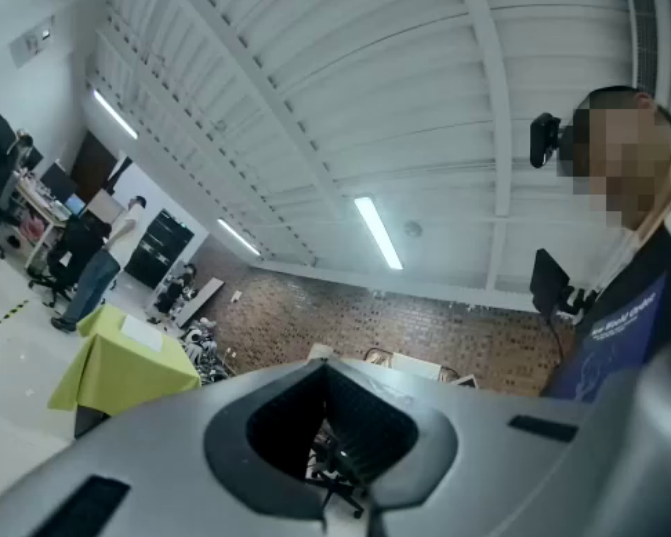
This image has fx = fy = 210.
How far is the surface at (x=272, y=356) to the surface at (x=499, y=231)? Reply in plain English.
Measured point to point, the surface at (x=272, y=356) and the surface at (x=499, y=231) are 3.74 meters apart.
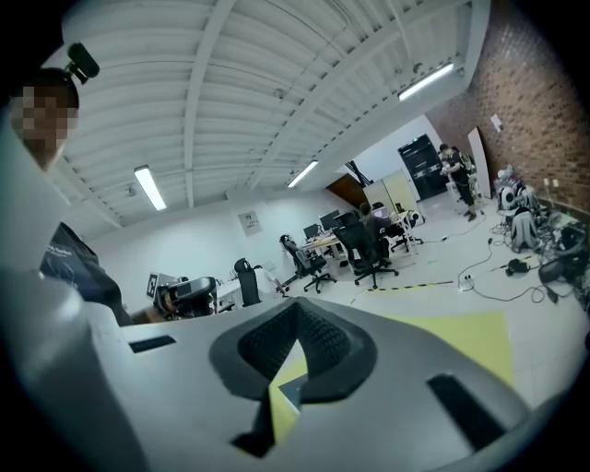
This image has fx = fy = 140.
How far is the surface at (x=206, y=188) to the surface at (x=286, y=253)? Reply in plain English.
Measured point to point, the surface at (x=206, y=188) and the surface at (x=286, y=253) are 2.62 meters apart.
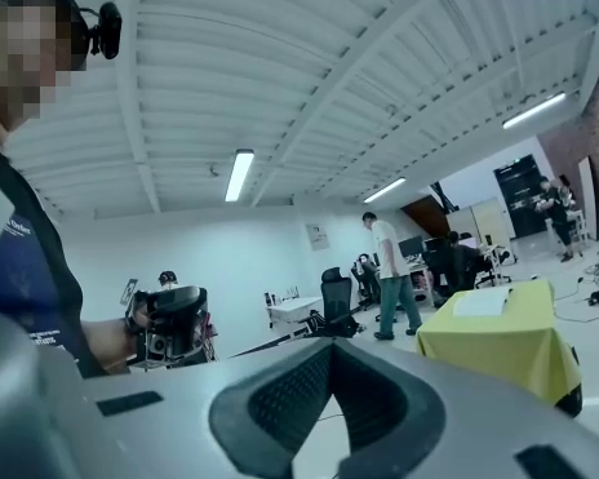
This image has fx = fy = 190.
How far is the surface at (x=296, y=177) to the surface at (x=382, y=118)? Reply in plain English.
Measured point to point, the surface at (x=296, y=177) and the surface at (x=382, y=118) are 1.87 meters apart.
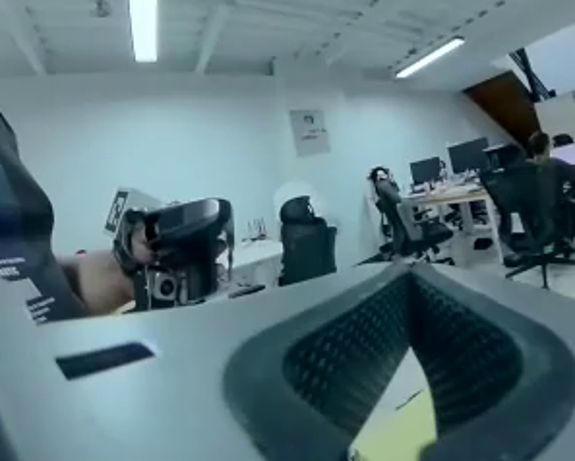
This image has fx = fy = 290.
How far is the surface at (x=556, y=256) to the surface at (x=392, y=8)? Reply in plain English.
Measured point to point, the surface at (x=556, y=256) and the surface at (x=392, y=8) are 2.80 meters apart.
